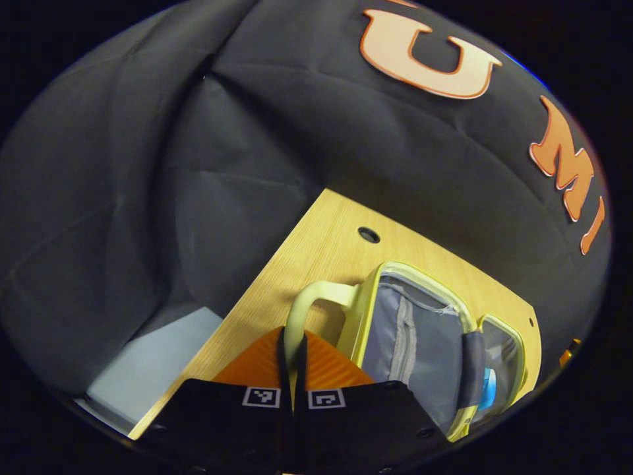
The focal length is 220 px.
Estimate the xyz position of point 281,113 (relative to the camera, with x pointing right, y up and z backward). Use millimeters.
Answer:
(-76, 340, -421)

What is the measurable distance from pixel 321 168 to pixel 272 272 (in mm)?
360

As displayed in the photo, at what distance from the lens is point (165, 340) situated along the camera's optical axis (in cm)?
49.9

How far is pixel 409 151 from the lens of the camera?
42.2 centimetres

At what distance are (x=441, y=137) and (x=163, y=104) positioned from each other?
2.072ft

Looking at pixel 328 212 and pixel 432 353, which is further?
pixel 328 212

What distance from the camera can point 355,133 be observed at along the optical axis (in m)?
0.43

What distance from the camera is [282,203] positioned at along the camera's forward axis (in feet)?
1.82

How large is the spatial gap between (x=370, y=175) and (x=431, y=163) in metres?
0.16

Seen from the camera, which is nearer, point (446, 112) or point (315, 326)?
point (315, 326)

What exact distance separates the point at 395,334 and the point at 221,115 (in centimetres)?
59.8

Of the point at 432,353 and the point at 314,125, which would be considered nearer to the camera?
the point at 432,353

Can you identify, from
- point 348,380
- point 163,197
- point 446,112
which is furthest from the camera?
point 163,197

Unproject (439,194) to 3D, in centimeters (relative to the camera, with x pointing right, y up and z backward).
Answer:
(32.0, 12.6, -46.9)

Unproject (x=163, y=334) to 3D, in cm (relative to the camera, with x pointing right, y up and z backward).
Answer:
(-51.5, -38.3, -51.1)

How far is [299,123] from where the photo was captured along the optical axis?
1.427 feet

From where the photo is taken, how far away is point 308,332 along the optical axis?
136mm

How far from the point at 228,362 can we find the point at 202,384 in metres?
0.12

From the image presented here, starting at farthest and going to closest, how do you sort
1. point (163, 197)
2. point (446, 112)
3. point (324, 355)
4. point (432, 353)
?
point (163, 197) → point (446, 112) → point (432, 353) → point (324, 355)

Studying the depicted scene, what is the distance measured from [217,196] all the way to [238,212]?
0.07 m

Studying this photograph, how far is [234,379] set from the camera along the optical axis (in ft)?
0.24

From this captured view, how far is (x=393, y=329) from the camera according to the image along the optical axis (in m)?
0.24

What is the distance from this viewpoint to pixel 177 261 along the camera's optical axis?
53.3 cm
